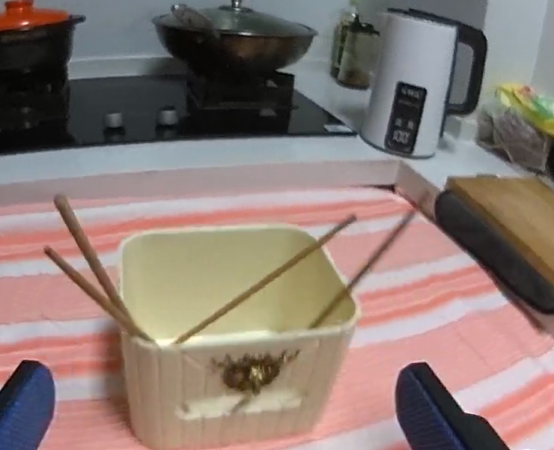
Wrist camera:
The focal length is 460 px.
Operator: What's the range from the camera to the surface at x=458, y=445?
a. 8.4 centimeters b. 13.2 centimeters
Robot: a
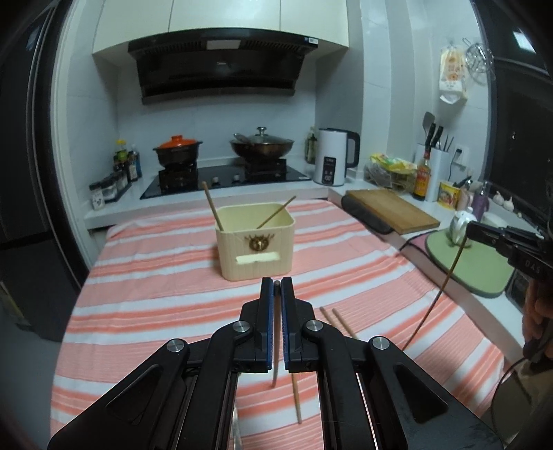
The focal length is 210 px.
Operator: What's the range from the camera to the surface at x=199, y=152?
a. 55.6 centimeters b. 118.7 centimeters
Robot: b
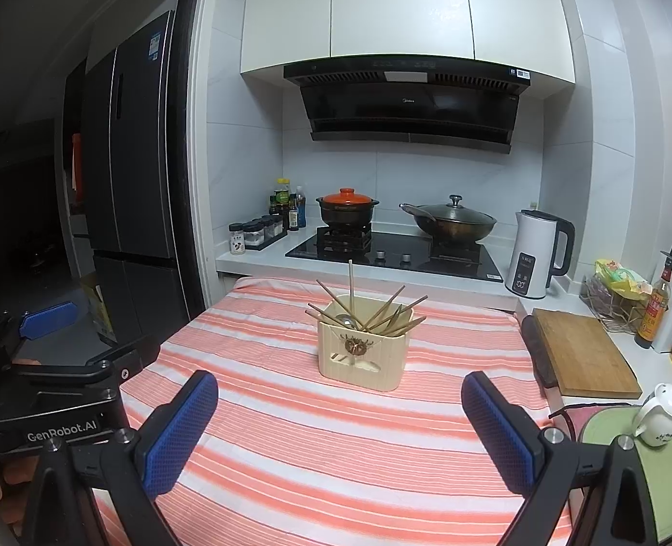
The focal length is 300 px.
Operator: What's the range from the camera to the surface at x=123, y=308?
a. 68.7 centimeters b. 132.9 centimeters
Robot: b
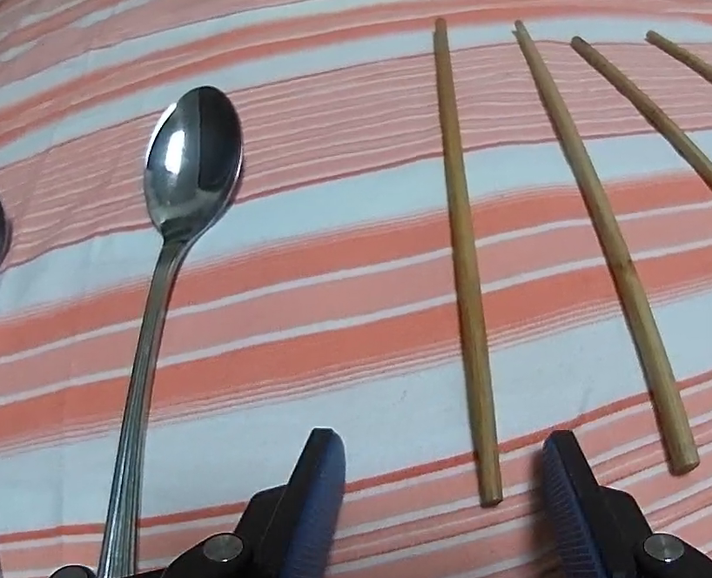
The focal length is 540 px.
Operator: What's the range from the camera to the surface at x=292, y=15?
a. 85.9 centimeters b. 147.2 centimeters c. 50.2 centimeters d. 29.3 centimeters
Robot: d
